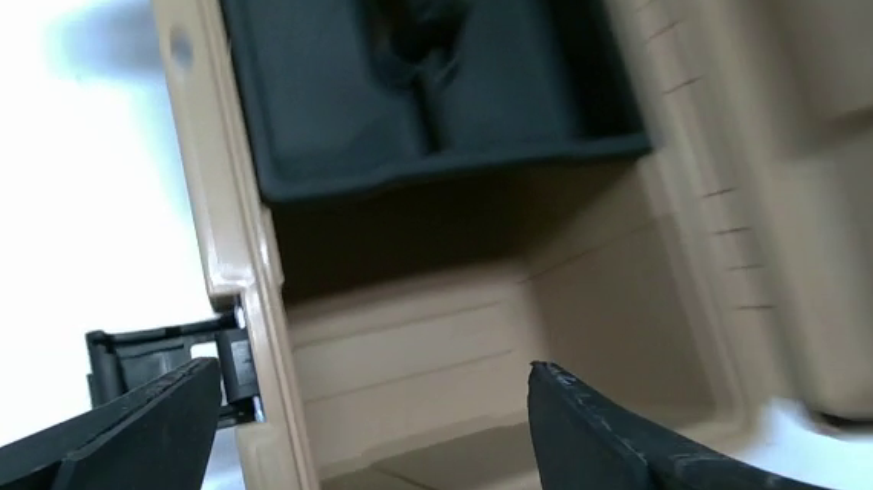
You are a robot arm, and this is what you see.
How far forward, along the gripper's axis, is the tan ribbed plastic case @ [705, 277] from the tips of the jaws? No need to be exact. About 5 in, forward only.
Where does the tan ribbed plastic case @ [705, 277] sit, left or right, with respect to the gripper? Pretty sure it's right.
